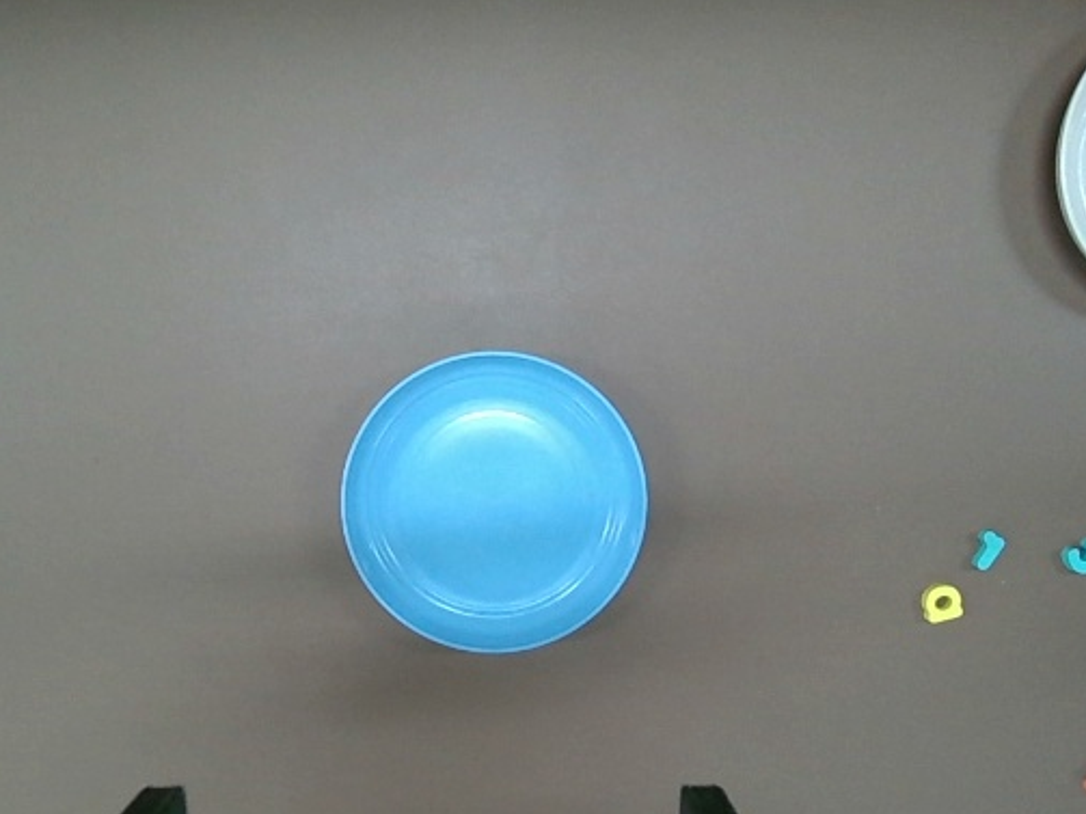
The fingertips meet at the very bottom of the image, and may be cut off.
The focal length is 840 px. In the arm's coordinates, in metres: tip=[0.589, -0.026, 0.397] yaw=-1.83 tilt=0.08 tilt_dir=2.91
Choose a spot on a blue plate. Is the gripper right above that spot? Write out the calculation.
Blue plate: pixel (495, 502)
Going straight down, the gripper lands at: (471, 482)
Error right in the image ≈ 0.016 m
Error up in the image ≈ -0.013 m
Image right, in the arm's axes = (cos(yaw), sin(yaw)) = (cos(-1.83), sin(-1.83)) = (-0.256, -0.967)
Image up, in the arm's axes = (-sin(yaw), cos(yaw)) = (0.967, -0.256)
Move = error right * image right + error up * image up = 0.016 * (-0.256, -0.967) + (-0.013) * (0.967, -0.256) = (-0.017, -0.012) m
Goal = tip + move = (0.589, -0.026) + (-0.017, -0.012) = (0.572, -0.038) m
Length of the move = sqrt((-0.017)^2 + (-0.012)^2) = 0.021 m
Lined up (within 0.02 m)? 0.021 >= 0.02, so no
